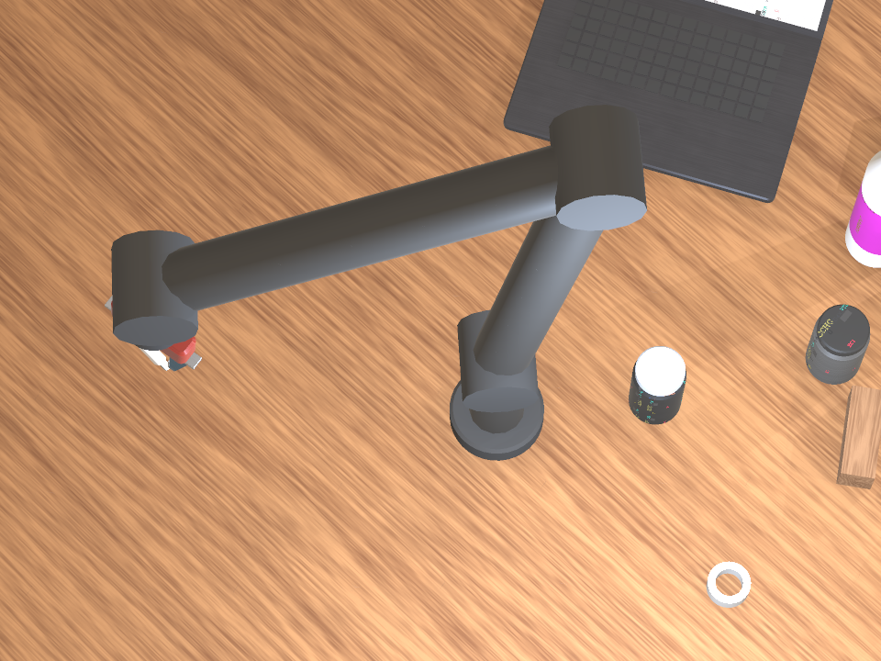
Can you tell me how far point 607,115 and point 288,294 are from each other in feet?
2.741

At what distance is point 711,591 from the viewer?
3.116 metres

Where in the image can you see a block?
(860, 438)

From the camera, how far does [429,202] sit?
101.61 inches

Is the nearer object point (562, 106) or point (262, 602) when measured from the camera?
point (262, 602)

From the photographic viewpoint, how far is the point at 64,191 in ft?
10.905

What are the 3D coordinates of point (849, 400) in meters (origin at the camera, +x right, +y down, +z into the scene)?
(0.481, 0.083, 3.188)

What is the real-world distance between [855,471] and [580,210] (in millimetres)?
759

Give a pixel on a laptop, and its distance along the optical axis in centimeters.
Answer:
(680, 80), 335.3 centimeters

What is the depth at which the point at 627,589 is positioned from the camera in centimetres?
313.7

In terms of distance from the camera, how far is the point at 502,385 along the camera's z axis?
297.8 cm

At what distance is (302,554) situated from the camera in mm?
3157

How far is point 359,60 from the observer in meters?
3.382

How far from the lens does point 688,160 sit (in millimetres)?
3315

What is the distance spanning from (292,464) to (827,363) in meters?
0.639

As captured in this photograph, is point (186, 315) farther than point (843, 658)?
No

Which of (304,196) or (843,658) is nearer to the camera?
(843,658)

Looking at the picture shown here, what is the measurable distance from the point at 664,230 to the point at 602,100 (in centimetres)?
18.5

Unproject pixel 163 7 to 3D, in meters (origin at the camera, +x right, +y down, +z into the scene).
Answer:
(-0.348, -0.406, 3.411)
